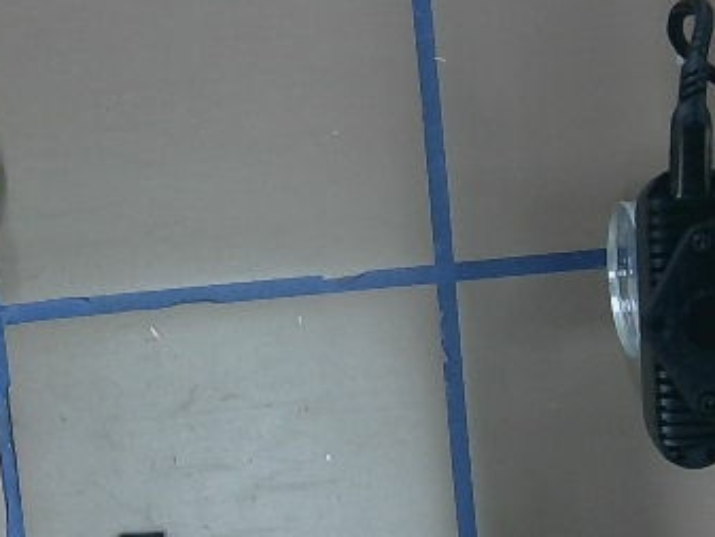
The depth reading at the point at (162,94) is fifty-two centimetres.
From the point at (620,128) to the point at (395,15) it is thirteen centimetres.
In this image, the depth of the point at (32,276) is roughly fifty-two centimetres.
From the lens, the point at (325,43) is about fifty-one centimetres away.
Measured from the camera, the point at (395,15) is fifty-one centimetres away.
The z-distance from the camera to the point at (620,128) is fifty-one centimetres.
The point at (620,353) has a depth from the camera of fifty-one centimetres.
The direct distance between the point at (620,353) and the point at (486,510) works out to eleven centimetres.
